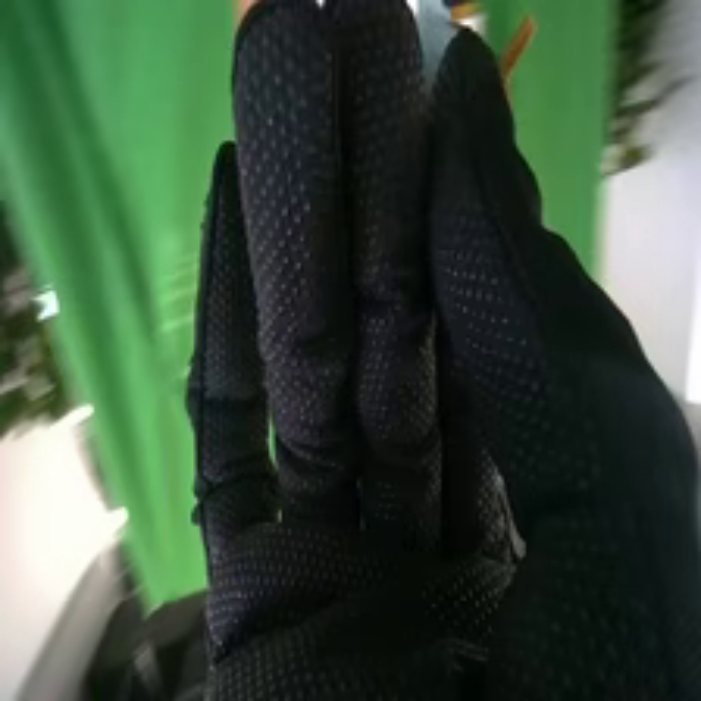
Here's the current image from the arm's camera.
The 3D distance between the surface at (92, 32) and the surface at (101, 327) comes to 47 centimetres.
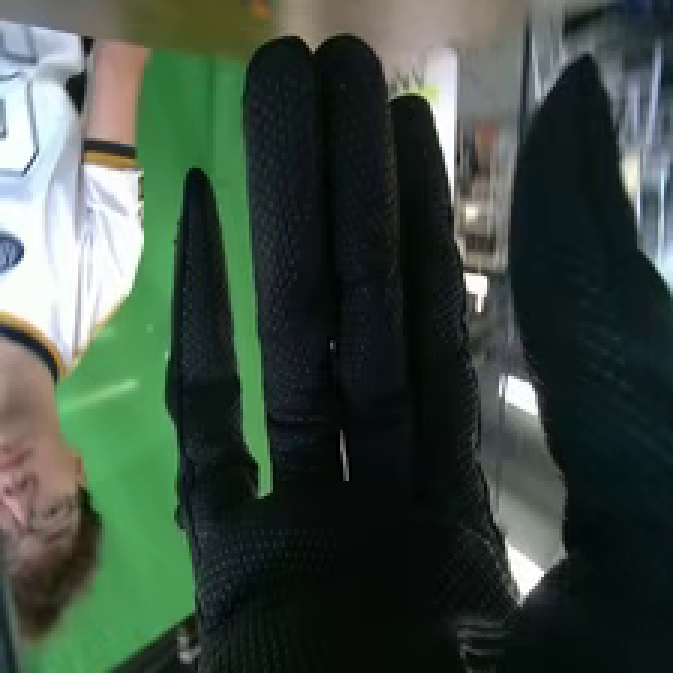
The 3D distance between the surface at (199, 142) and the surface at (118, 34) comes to 76 centimetres.
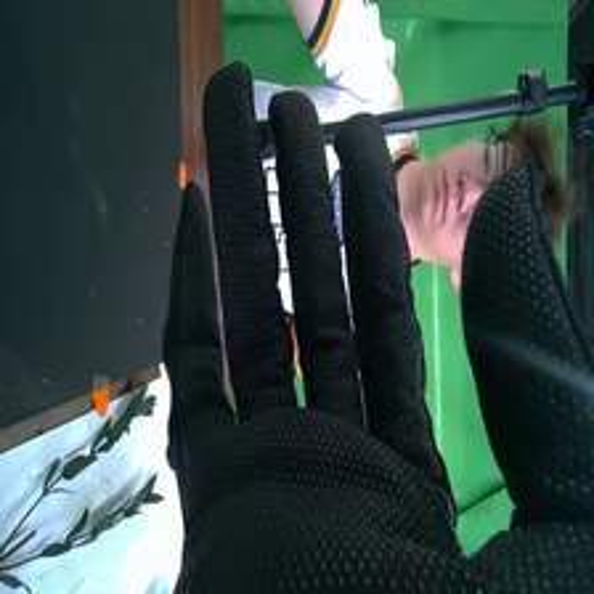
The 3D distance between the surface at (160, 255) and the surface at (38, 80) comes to 13 centimetres.
